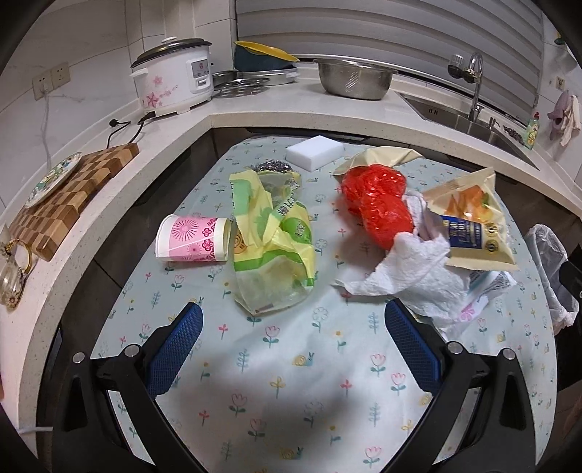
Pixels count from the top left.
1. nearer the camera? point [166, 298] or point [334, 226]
point [166, 298]
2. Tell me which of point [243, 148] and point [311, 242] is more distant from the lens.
point [243, 148]
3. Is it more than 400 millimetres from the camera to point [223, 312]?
no
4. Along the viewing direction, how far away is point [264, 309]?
202 millimetres
